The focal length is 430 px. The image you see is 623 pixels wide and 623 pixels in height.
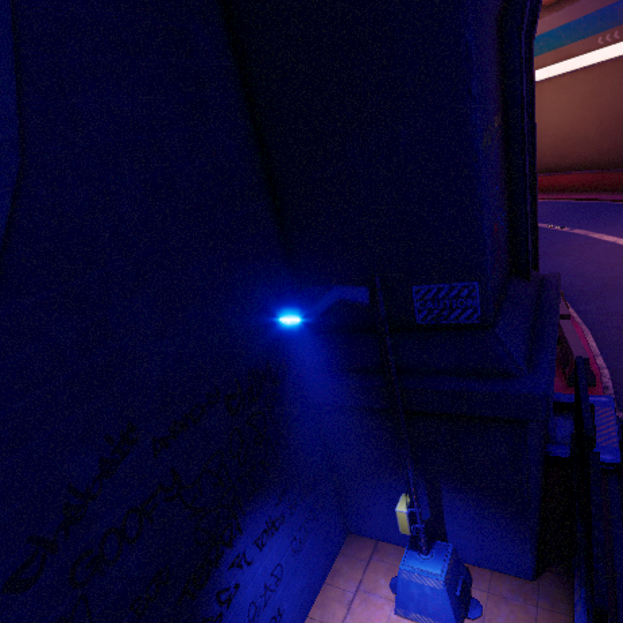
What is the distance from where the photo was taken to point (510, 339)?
6296 mm

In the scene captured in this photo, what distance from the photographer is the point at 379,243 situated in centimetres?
648

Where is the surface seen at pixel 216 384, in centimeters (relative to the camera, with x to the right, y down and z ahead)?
(-127, 99, 557)

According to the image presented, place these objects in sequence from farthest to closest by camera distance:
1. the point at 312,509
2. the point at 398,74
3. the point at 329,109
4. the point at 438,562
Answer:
the point at 312,509 > the point at 438,562 > the point at 329,109 > the point at 398,74

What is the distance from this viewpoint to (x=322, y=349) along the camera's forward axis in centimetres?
745

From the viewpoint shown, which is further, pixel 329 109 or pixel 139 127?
pixel 329 109

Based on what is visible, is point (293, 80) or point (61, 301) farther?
point (293, 80)

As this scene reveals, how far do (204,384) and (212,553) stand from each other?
2.24 metres

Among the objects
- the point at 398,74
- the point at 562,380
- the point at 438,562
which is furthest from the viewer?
the point at 562,380

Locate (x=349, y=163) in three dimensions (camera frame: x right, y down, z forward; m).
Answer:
(0.50, -2.00, 6.22)

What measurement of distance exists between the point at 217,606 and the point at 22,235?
5.06 meters

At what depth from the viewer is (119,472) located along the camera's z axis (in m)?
4.22

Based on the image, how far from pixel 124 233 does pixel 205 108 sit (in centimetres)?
222

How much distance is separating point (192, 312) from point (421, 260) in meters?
3.26

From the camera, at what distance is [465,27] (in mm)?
5104

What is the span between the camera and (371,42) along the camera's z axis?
5551mm

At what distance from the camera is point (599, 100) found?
30.6 m

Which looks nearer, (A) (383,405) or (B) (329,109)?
(B) (329,109)

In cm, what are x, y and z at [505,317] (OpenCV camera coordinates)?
(286, 13, 669)

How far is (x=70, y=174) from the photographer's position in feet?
13.3

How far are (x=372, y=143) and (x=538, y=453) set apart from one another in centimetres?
601

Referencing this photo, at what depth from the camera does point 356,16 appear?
5517 millimetres

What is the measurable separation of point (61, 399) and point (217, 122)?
4.07 meters
